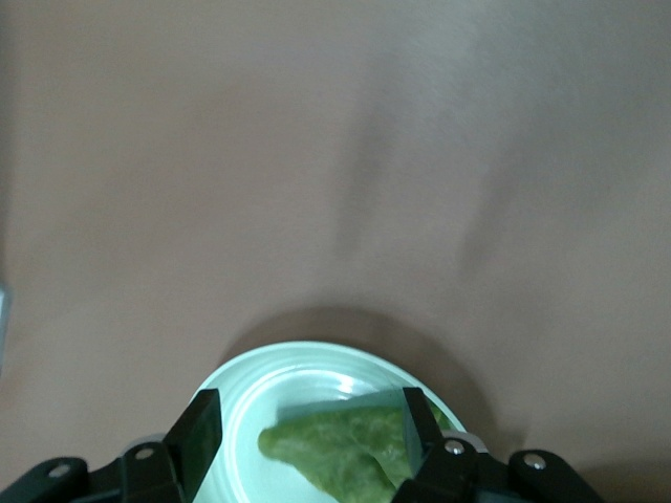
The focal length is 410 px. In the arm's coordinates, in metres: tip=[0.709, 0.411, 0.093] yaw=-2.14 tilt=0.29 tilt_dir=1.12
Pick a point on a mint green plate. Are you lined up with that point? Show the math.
Mint green plate: pixel (271, 379)
Spot straight below the gripper: (347, 348)
Error right in the picture ~ -0.048 m
Error up in the picture ~ -0.026 m
Picture right, in the arm's axes = (cos(yaw), sin(yaw)) = (cos(-2.14), sin(-2.14)) = (-0.539, -0.842)
Picture up, in the arm's axes = (-sin(yaw), cos(yaw)) = (0.842, -0.539)
Move = error right * picture right + error up * picture up = -0.048 * (-0.539, -0.842) + (-0.026) * (0.842, -0.539) = (0.004, 0.054) m
New position = tip + move = (0.709, 0.411) + (0.004, 0.054) = (0.713, 0.465) m
Distance to move = sqrt(0.004**2 + 0.054**2) = 0.054 m
Lined up (within 0.02 m)? 0.054 >= 0.02, so no
